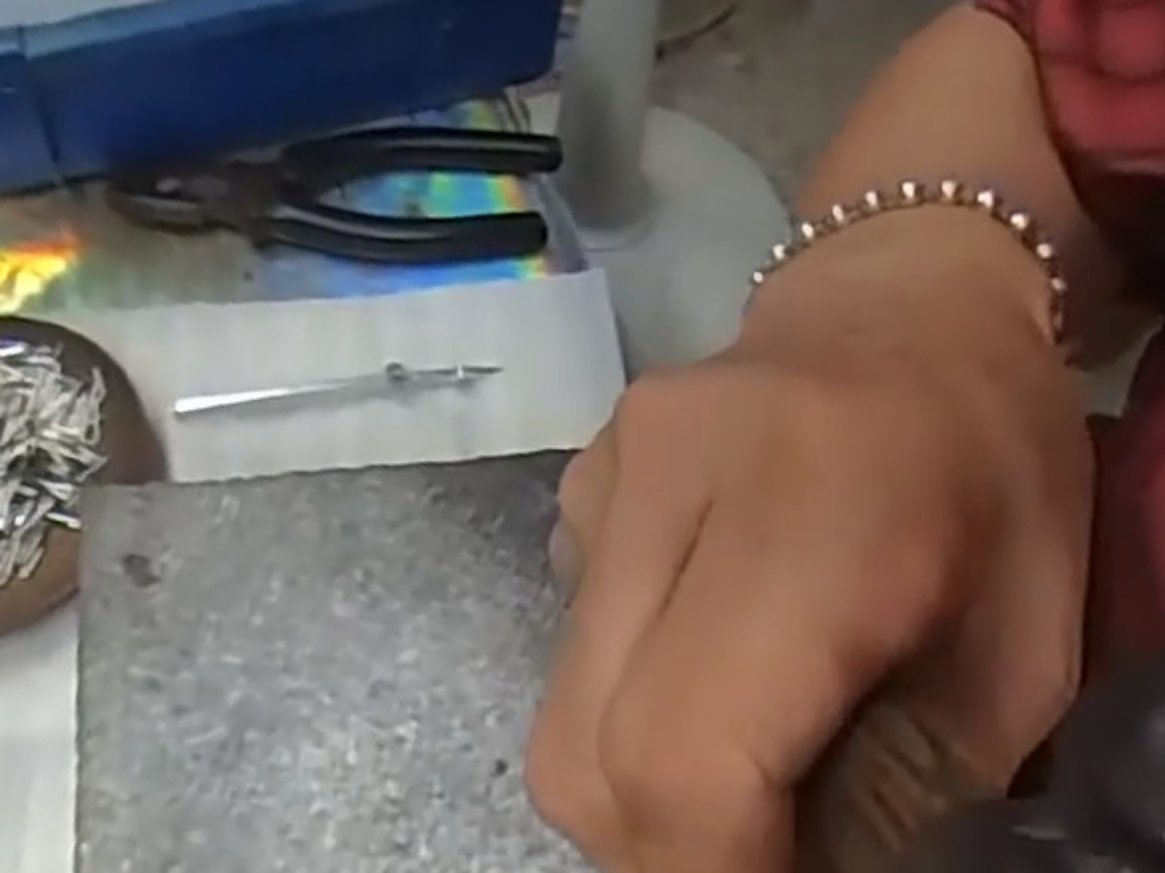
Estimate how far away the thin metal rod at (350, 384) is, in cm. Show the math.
Edge pixels: (172, 405), (501, 366)
Actual size across the line of sight ≈ 11.0 cm
Apparent size = √((501 − 172)² + (405 − 366)²) = 331 px
Focal length ≈ 1280 px
Depth = focal length × actual size / apparent size = 1280 × 11.0 / 331 = 42.5 cm
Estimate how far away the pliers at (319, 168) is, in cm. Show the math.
Edge pixels: (116, 210), (539, 213)
Actual size across the line of sight ≈ 15.8 cm
Apparent size = √((539 − 116)² + (213 − 210)²) = 423 px
Depth = focal length × actual size / apparent size = 1280 × 15.8 / 423 = 47.8 cm
